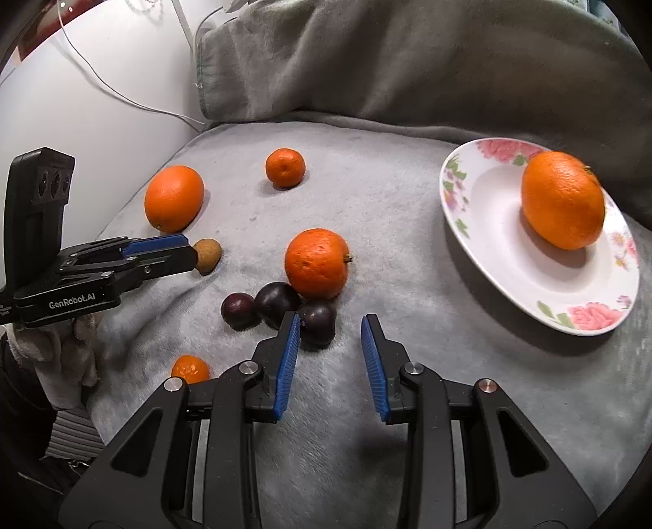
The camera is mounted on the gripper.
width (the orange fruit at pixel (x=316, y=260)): 1.4 inches.
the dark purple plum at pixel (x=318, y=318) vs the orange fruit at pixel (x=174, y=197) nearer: The dark purple plum.
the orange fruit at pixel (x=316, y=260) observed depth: 5.0 inches.
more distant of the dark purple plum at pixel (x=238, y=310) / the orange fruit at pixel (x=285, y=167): The orange fruit.
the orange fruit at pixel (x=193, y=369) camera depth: 4.6 inches.
